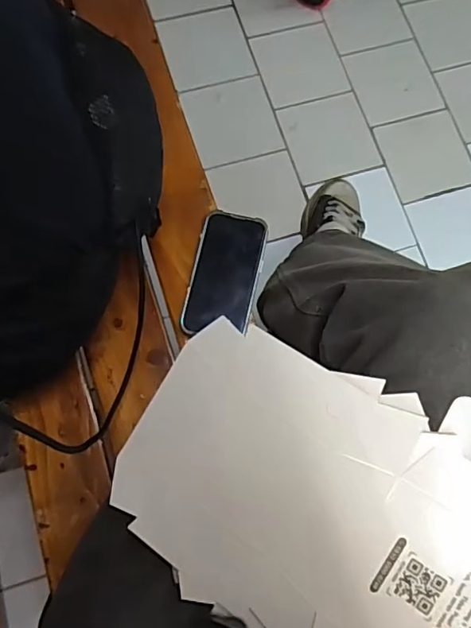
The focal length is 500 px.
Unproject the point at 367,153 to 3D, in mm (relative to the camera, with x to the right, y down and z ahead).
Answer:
(292, -354, 1111)

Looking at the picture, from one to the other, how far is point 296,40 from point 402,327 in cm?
98.2

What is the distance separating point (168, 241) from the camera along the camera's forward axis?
595 millimetres

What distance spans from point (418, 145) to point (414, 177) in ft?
0.226

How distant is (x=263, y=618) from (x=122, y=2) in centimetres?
69.8

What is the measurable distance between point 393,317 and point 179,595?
0.259m

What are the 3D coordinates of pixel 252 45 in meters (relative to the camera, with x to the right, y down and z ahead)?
(0.039, -0.608, 1.140)

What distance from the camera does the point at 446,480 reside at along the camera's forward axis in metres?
0.341

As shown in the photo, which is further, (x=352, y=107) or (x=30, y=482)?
(x=352, y=107)

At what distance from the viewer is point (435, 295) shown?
37.6 centimetres

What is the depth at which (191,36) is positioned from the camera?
1.142 m

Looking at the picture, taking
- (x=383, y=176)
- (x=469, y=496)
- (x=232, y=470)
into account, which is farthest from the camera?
(x=383, y=176)

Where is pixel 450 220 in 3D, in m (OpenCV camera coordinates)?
(0.477, -0.207, 1.115)

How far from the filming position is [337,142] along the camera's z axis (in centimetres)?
112.1

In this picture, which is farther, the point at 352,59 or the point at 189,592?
the point at 352,59

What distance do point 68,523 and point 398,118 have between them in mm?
1023

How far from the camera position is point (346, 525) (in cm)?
35.0

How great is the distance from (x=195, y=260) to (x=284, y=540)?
1.072 ft

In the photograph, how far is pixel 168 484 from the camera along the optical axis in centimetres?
38.6

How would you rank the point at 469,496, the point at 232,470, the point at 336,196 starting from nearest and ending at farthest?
the point at 469,496 < the point at 232,470 < the point at 336,196

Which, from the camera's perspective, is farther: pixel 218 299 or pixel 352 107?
pixel 352 107

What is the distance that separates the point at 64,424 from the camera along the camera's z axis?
54.6 centimetres

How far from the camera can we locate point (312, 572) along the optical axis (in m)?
0.352
